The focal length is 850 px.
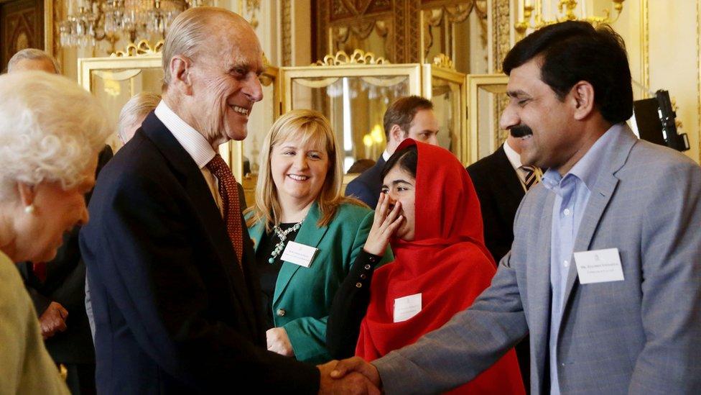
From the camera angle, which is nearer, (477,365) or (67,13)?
(477,365)

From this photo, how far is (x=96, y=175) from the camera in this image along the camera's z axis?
3850mm

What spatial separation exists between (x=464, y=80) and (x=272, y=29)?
3.83 meters

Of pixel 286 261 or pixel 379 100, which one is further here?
pixel 379 100

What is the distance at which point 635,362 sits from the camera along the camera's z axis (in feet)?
6.60

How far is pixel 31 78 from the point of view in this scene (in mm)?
1598

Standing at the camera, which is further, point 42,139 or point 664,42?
point 664,42

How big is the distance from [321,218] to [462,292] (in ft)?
2.44

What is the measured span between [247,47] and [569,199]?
957 mm

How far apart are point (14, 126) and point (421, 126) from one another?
150 inches

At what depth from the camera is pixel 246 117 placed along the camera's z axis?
2357mm

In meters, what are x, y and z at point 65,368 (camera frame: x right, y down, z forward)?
(-1.15, 0.69, 3.45)

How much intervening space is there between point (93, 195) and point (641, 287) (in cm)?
130

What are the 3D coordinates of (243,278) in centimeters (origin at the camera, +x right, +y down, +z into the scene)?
(-27, 21, 220)

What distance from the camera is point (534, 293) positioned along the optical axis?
229cm

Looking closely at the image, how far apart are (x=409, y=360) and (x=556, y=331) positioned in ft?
1.75

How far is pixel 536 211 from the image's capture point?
2.39 metres

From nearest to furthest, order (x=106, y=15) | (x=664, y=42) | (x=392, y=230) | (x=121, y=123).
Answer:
1. (x=392, y=230)
2. (x=121, y=123)
3. (x=664, y=42)
4. (x=106, y=15)

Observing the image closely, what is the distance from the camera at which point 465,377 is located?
2.57 metres

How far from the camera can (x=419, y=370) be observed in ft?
8.39

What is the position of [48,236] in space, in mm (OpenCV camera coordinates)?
(-579, 74, 1637)

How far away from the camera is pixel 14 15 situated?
1212 cm

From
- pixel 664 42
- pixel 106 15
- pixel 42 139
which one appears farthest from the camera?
pixel 106 15
